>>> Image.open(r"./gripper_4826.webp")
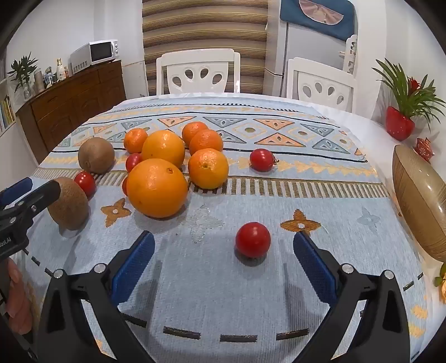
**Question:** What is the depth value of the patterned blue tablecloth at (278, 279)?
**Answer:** 11.9 cm

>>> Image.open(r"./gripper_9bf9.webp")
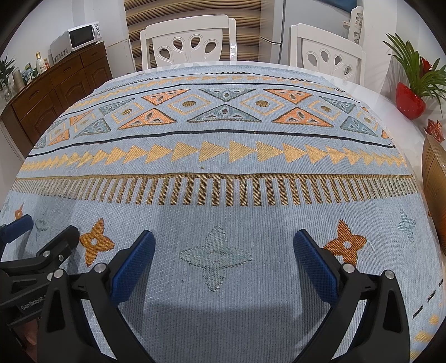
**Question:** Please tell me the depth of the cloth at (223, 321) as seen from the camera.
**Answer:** 7.8 cm

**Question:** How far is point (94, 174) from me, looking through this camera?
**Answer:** 14.6 cm

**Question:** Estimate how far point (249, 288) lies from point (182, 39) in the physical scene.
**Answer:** 72.3 cm

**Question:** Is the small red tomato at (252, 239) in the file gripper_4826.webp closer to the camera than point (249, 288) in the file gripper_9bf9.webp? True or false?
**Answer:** false

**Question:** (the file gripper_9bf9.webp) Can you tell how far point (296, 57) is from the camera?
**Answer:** 45.1 cm

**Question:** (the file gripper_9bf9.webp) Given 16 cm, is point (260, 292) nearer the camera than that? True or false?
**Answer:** true

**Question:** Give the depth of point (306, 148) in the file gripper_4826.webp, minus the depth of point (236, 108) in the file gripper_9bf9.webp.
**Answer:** 5.2 cm

